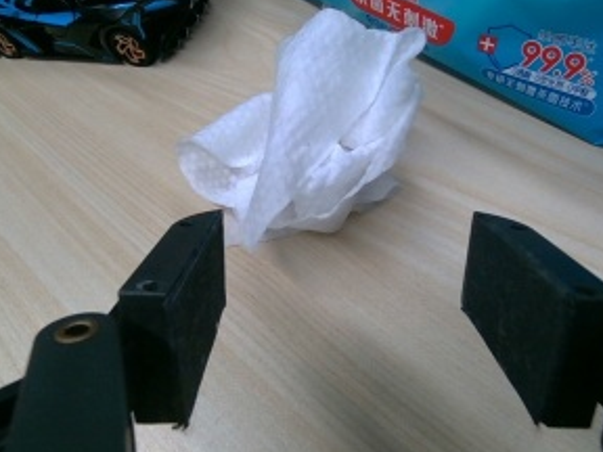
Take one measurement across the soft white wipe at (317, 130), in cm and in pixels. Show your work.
True size ≈ 5.3 cm
Opposite edges: (276, 88), (384, 198)
Size in pixels = √((384 − 276)² + (198 − 88)²) = 154 px
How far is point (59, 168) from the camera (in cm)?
20.4
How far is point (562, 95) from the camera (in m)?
0.16
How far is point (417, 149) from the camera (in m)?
0.17
